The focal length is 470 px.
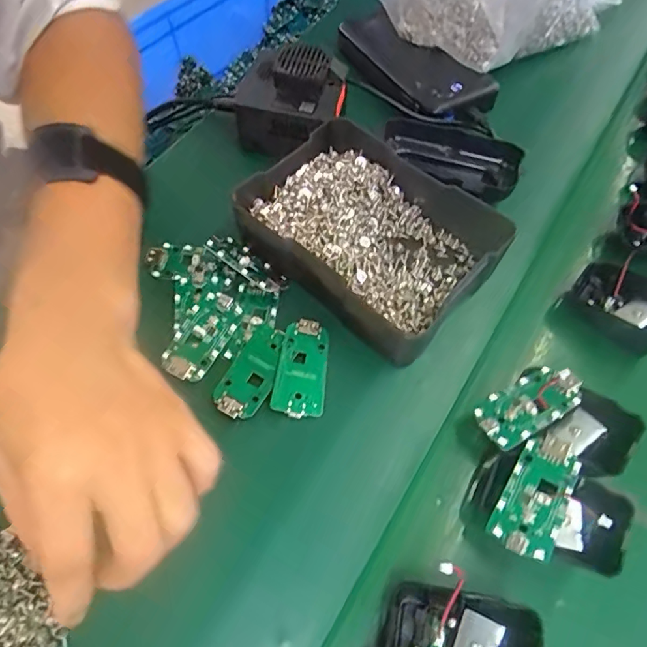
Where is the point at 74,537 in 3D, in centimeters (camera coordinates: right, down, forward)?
(-10.3, 8.8, 19.5)

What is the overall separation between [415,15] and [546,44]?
0.136m

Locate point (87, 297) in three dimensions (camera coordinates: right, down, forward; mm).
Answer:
(-120, -13, 241)

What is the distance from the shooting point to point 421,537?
0.280m

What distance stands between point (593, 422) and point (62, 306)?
301 millimetres

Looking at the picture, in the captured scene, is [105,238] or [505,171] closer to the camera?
[105,238]

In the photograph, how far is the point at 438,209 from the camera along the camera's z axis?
34.5 centimetres

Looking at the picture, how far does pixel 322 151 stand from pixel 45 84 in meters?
0.181

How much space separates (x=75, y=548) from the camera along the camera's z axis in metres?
0.197

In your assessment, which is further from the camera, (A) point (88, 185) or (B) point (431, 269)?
(B) point (431, 269)

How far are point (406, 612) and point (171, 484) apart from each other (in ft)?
0.471

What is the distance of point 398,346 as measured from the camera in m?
0.286

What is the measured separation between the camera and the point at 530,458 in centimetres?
26.6

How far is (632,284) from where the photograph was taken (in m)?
0.337

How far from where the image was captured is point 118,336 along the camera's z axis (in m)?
0.240

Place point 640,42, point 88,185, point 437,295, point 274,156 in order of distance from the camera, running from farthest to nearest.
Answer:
point 640,42, point 274,156, point 437,295, point 88,185

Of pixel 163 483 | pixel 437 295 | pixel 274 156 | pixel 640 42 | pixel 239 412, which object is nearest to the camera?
pixel 163 483

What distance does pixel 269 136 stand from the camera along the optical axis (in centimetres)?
37.2

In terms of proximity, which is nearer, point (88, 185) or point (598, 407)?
point (88, 185)

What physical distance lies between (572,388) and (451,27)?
319 millimetres

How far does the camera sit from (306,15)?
0.780m

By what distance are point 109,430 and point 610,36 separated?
68.9cm

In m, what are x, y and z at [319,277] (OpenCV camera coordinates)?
(-0.002, -0.029, 0.302)
